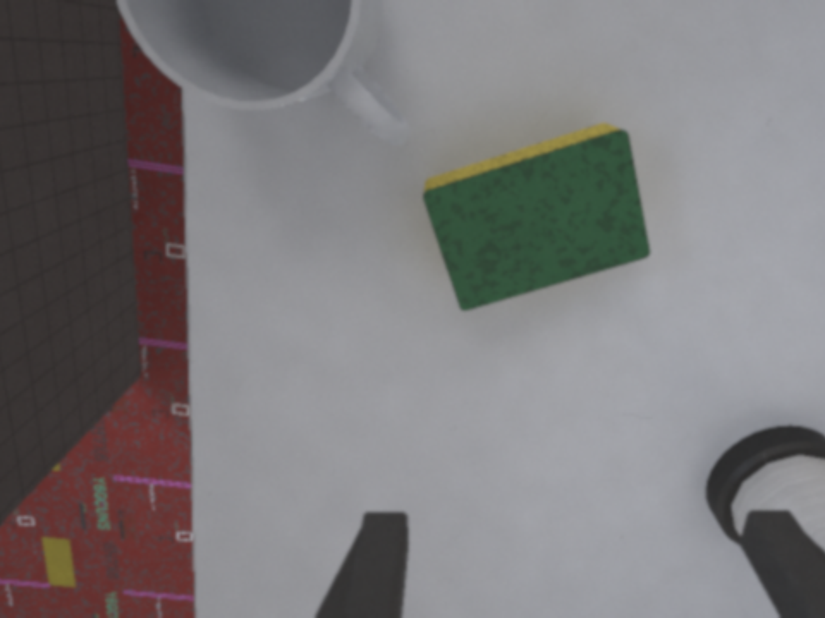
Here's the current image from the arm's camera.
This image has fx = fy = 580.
> How far would my fingertips travel in a straight line to get to the sponge at (538, 215) (centimeters)? Tell me briefly.
Something like 18.4 cm.
> In gripper-forward terms, how far away is the spot at (700, 469) from the tips (centimeters)? Tell me briefly.
21.8 cm.
> which way to nudge the arm for the spot at (700, 469), left or right
Answer in a sentence.
Pretty sure it's right.
> The gripper tips — how far from the spot at (741, 234) (centimeters)? Tell me briefly.
roughly 25.9 cm
> How far must I translate sideways so my jaws align with the spot at (592, 270) (centimeters)? Tell me briefly.
Looks like 4.3 cm to the right.
> Looking down the gripper's axis, how far ahead of the tips is the spot at (592, 270) (centimeters)? Answer in a sentence.
The spot at (592, 270) is 18.3 cm ahead.
